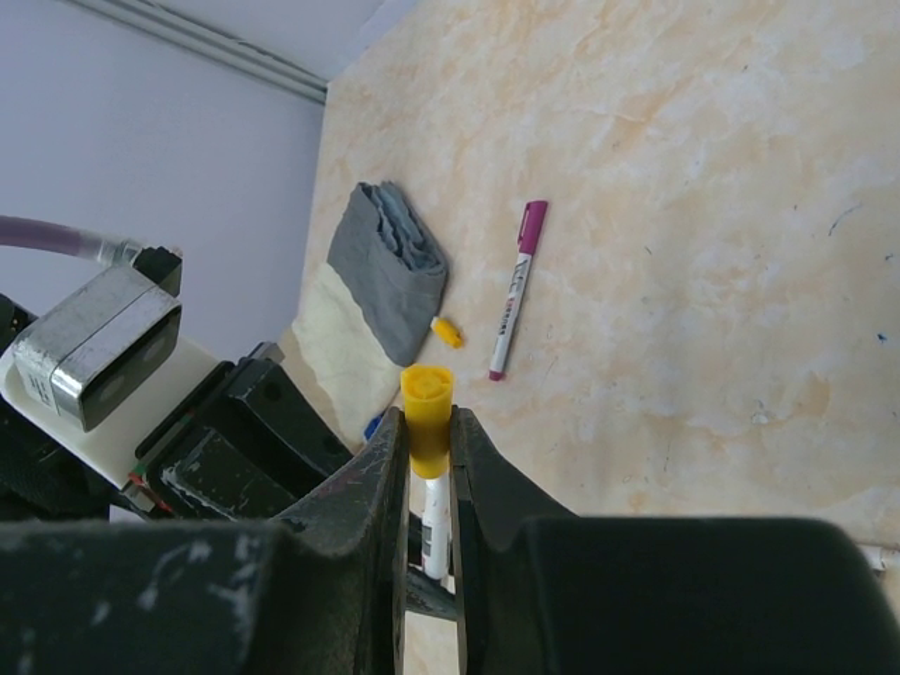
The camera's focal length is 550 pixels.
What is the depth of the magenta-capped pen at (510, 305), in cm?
41.5
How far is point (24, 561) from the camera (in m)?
0.032
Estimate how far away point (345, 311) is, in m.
0.604
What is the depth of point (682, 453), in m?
0.303
